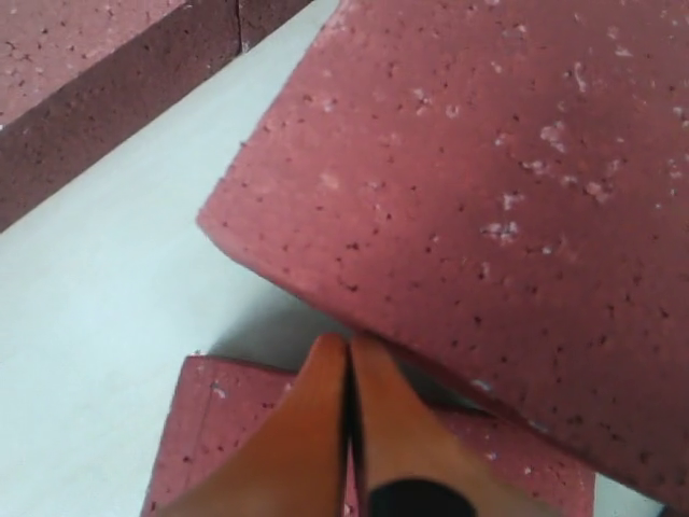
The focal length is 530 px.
- the spot at pixel [292, 170] or the spot at pixel [247, 349] nearer camera: the spot at pixel [292, 170]
- the spot at pixel [94, 446] or the spot at pixel [464, 65] nearer camera: the spot at pixel [464, 65]
- the spot at pixel [535, 322] or the spot at pixel [608, 77] nearer camera: the spot at pixel [535, 322]
- camera depth of the spot at pixel [141, 488]: 17.5cm
- point-to-point distance the spot at pixel [94, 446]–the spot at pixel [535, 322]: 14.6cm
